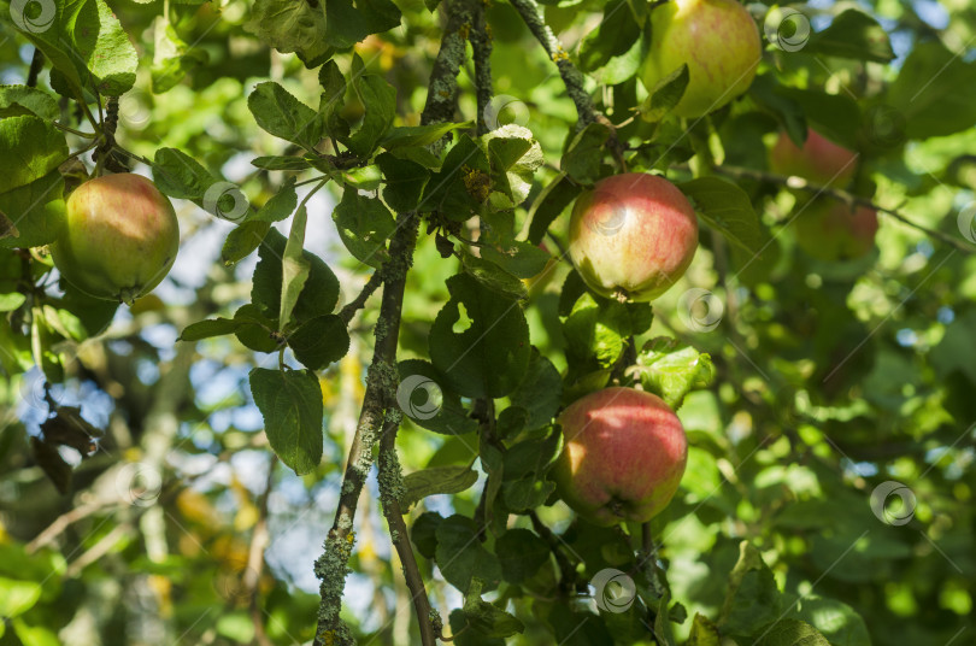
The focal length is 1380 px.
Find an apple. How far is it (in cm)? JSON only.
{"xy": [619, 456], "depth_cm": 71.0}
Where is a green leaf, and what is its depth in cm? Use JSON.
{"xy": [480, 340], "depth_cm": 70.5}
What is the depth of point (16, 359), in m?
0.83
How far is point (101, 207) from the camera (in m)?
0.66
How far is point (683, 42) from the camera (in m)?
0.80
